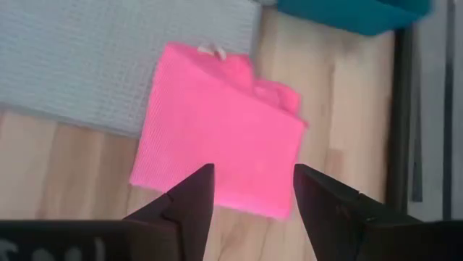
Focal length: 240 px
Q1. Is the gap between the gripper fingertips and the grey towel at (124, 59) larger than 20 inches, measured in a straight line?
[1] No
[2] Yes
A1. [1]

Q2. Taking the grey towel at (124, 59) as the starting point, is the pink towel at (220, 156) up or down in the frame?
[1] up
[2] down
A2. [2]

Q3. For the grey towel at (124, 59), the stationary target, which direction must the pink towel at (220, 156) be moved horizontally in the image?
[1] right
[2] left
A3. [2]

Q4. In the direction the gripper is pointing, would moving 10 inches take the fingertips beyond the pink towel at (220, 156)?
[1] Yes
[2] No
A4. [1]

